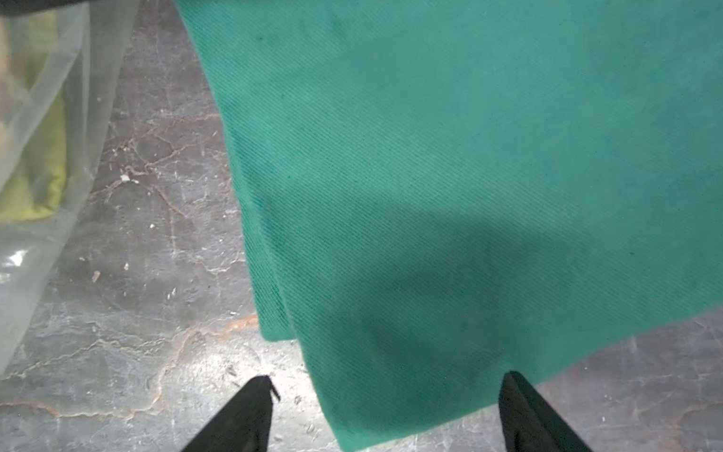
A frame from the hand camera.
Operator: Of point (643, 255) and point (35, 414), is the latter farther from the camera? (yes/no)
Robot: Yes.
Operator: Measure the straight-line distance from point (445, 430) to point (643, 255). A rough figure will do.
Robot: ~120 mm.
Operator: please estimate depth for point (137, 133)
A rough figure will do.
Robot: ~196 mm.
